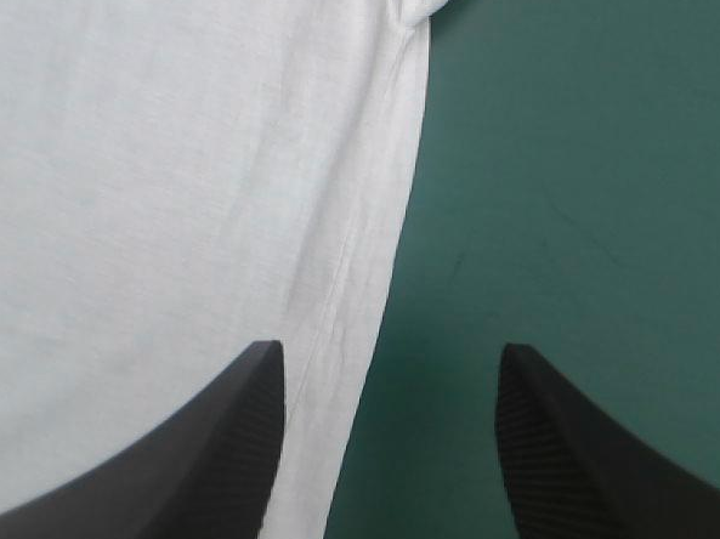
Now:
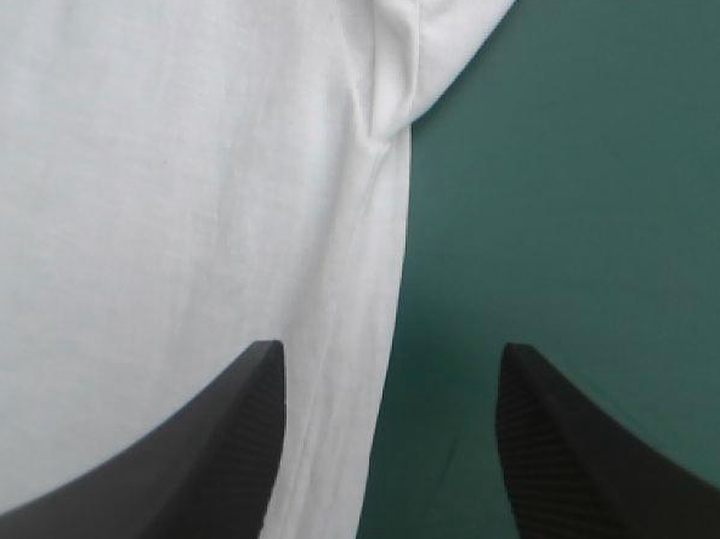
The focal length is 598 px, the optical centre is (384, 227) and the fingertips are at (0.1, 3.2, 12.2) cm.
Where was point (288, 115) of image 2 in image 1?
[336, 9]
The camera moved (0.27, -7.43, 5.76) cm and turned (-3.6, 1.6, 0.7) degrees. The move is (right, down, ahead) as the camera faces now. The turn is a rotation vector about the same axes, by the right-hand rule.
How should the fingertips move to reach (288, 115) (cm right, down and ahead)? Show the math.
In image 1: (336, 9)
Lens distortion: small
Corrected for the turn = (336, 9) rotated by (3.6, -1.6, -0.7) degrees = (315, -35)
Disparity in y = -35 − 115 = -150 px
Pixels from centre = -35 − 227 = -262 px
Depth = (focal length × move down − pixels from centre × move ahead) / disparity = (598 × (-7.43) − (-262) × 5.76) / (-150) = (-4443.14 − (-1509.12)) / (-150) = -2934.02 / (-150) = 19.6 cm
Right of the camera = (x − centre x) × depth / focal length = (288 − 384) × 19.6 / 598 = -3.1 cm
Down from the camera = (y − centre y) × depth / focal length = (115 − 227) × 19.6 / 598 = -3.7 cm
Offset = (right, down, depth) − fingertips = (-3.1, -3.7, 19.6) − (0.1, 3.2, 12.2) = (-3.2, -6.9, 7.4) cm
Between the fingers? no
